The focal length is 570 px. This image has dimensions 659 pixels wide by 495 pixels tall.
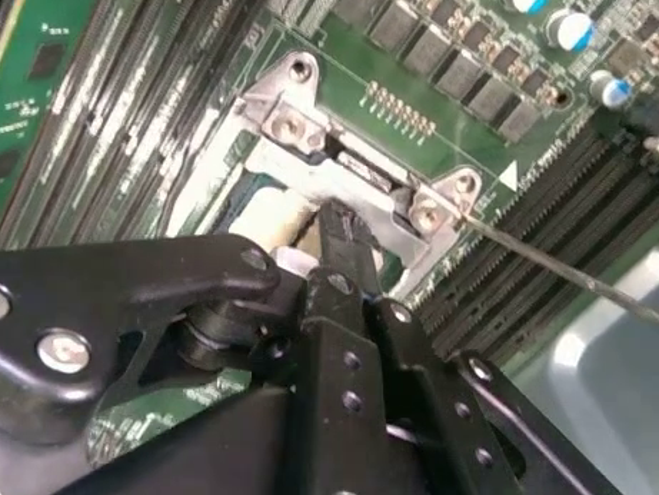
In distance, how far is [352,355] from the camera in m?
0.093

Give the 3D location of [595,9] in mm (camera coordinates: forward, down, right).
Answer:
(144, -58, 64)

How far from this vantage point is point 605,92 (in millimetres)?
147

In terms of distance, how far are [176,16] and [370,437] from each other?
0.362ft

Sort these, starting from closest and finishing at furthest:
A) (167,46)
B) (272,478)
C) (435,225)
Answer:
(272,478), (167,46), (435,225)

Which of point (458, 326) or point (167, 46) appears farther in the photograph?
point (458, 326)

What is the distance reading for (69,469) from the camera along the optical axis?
6.3cm

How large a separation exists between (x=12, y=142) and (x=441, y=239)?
118mm

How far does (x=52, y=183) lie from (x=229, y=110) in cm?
5.4

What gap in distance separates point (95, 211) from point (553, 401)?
0.153m

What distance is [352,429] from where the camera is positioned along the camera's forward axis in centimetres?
7.5

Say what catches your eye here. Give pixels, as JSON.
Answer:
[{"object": "thin silvery wire locking lever", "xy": [569, 273]}]

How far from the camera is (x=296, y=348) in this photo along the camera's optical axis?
96 millimetres

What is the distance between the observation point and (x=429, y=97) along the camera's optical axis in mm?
152

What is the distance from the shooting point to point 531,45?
147mm

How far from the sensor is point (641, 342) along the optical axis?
17.1cm

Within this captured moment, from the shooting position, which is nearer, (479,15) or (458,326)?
(479,15)

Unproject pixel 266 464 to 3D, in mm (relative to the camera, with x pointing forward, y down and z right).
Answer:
(70, 28, -8)
